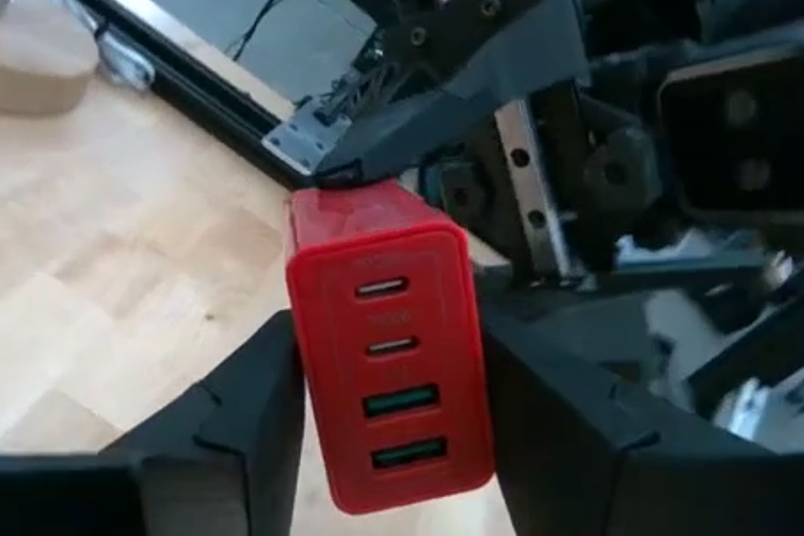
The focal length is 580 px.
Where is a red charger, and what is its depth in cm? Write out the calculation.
Location: (379, 266)
Endpoints: (302, 357), (477, 324)
Size in the image = √((477 − 302)² + (357 − 324)²) = 178 px
Real size ≈ 2.7 cm
Distance from the camera = focal length × real size / size in the image = 580 × 2.7 / 178 = 8.8 cm
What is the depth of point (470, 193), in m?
0.192
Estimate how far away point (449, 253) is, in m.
0.086
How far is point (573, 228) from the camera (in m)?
0.177
